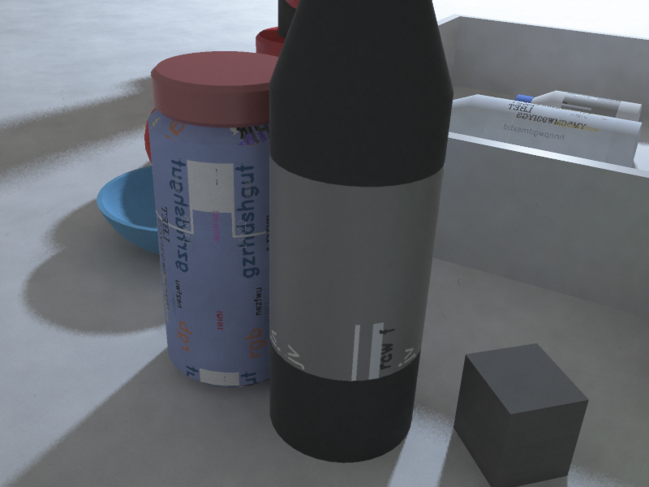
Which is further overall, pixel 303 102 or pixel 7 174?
pixel 7 174

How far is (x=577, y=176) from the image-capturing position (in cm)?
34.9

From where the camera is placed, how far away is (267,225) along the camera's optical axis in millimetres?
261

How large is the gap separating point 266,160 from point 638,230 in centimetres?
20.4

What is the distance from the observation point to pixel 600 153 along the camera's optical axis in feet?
1.531

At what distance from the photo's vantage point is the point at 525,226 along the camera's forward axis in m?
0.374

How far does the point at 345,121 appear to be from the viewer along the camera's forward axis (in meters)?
0.200

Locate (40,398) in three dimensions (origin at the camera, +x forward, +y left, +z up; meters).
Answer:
(0.289, 0.120, -0.065)

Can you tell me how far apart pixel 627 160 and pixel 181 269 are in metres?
0.328

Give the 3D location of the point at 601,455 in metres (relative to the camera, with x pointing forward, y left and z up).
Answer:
(0.272, -0.110, -0.084)

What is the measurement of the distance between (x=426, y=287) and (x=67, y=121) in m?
0.459

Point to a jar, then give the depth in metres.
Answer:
(214, 212), 0.253 metres

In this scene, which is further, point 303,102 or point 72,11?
point 72,11

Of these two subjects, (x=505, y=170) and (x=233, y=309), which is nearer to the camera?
(x=233, y=309)

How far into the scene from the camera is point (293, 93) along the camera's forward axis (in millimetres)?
206

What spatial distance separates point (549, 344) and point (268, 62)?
0.191 meters

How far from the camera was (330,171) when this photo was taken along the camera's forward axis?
0.209 metres

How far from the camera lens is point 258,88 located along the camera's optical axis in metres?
0.238
